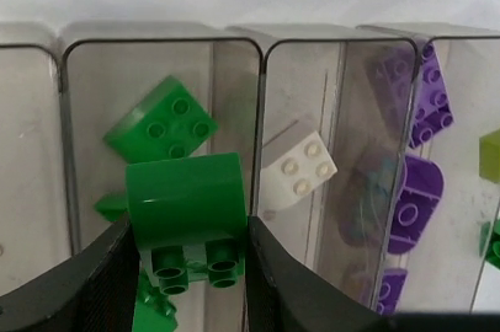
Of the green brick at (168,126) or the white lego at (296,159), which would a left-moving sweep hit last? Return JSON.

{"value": "the green brick"}

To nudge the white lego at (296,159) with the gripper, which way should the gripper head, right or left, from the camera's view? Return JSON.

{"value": "right"}

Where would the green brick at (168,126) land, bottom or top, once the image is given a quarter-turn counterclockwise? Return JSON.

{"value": "bottom"}

